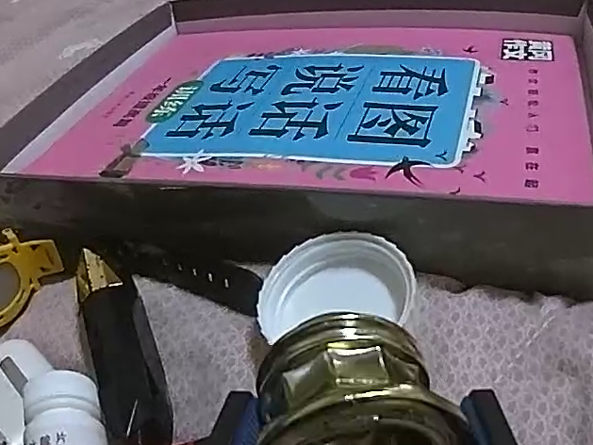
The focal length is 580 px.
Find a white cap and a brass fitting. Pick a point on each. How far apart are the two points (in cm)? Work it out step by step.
White cap: at (337, 282), depth ≈ 19.1 cm
Brass fitting: at (355, 429), depth ≈ 9.6 cm
Offset across the image ≈ 2.2 cm
Depth offset = 19.1 - 9.6 = 9.5 cm
Total distance = √(offset across the image² + depth offset²) = √(2.2² + 9.5²) = 9.8 cm
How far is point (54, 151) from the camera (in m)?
0.293
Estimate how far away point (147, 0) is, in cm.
45.8
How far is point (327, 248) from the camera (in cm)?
19.4
